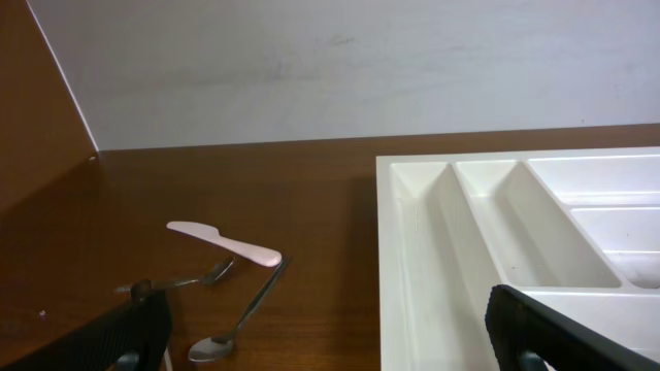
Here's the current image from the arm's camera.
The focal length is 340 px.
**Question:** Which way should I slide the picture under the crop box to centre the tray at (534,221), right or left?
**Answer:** left

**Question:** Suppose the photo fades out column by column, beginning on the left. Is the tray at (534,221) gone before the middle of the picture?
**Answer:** no

